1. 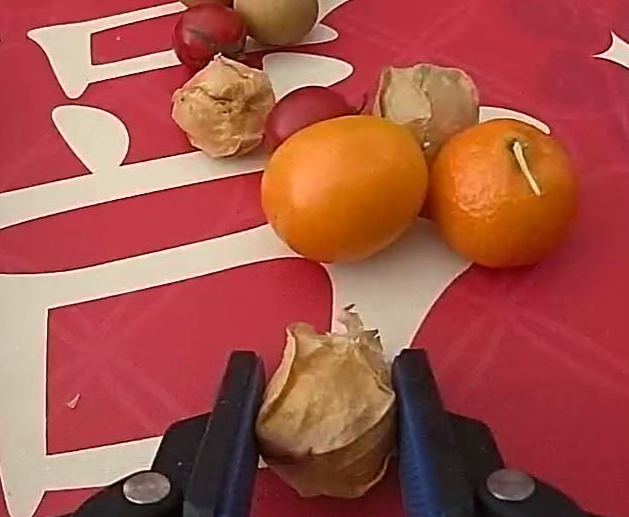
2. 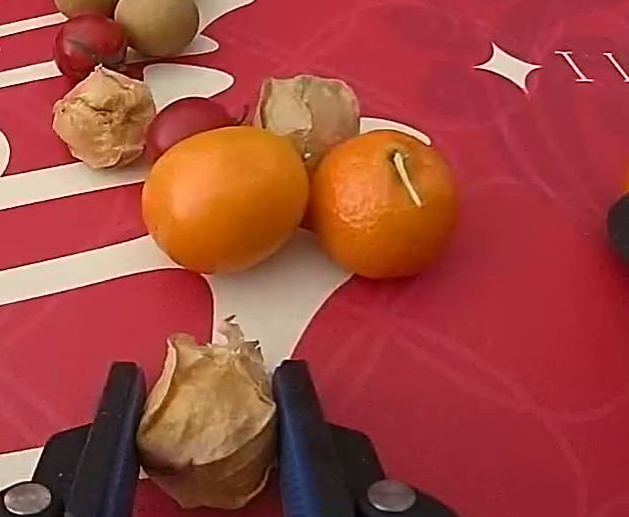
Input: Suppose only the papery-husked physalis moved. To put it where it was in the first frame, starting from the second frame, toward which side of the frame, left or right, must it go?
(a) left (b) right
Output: (b)
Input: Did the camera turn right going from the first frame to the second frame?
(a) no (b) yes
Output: (b)
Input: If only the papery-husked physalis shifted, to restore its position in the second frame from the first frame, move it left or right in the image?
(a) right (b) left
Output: (b)
